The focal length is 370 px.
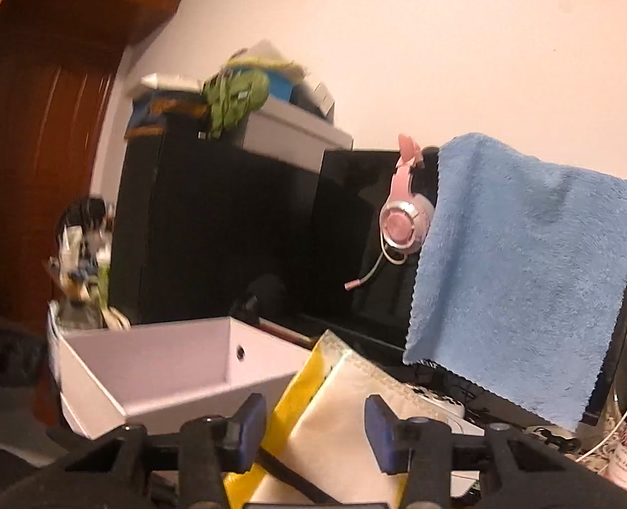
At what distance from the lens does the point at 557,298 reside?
17.56 inches

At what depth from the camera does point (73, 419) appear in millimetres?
330

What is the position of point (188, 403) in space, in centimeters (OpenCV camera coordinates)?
(-10.8, 12.4, 28.7)

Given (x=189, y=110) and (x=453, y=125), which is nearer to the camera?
(x=189, y=110)

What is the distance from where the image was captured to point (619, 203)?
397mm

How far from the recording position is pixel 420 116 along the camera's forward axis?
767 mm

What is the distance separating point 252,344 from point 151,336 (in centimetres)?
15.8

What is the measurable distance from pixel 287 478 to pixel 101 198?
5.573 ft

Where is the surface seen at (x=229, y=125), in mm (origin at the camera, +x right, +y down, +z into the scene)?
(-149, -235, 628)

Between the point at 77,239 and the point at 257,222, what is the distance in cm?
89.7

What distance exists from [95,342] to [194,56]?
4.748 ft

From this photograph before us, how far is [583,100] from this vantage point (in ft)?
1.743

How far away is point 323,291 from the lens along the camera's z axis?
71.2 centimetres

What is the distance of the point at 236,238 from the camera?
0.668m

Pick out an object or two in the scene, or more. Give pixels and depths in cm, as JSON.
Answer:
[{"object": "white box", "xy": [169, 368], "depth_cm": 49.8}, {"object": "bag", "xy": [334, 432], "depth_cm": 15.7}]

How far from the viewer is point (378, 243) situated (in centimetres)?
64.3

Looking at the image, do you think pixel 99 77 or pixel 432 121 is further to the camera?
pixel 99 77
